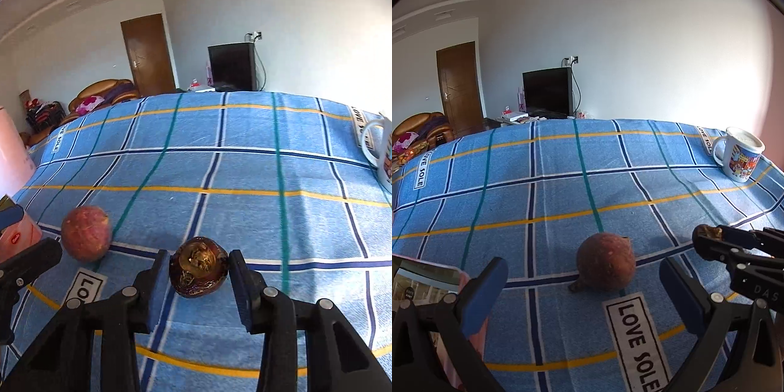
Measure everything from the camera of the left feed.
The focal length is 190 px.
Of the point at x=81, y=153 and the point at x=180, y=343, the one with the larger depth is the point at x=81, y=153.
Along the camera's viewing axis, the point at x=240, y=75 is 132.6 cm out.
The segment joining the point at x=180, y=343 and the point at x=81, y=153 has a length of 36.0 cm.
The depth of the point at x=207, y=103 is 28.0 cm.
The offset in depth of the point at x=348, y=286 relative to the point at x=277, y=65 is -97.6 cm.
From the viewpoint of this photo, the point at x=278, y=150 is 22.9 cm away.
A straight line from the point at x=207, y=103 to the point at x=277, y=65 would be 128.0 cm long.
